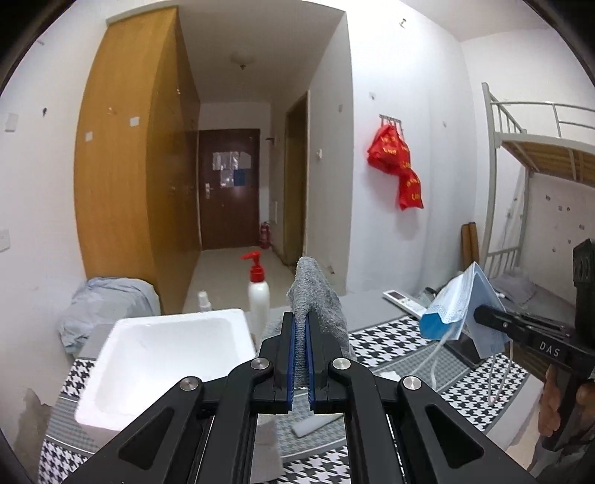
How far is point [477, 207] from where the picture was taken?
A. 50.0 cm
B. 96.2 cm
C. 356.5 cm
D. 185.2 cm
D.

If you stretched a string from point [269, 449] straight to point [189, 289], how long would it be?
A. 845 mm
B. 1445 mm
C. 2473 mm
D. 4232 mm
C.

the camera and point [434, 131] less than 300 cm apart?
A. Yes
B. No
A.

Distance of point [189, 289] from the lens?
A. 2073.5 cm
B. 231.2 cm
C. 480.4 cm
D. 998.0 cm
B.

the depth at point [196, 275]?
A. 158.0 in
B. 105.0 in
B.

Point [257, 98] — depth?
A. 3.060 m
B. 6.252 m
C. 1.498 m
A.

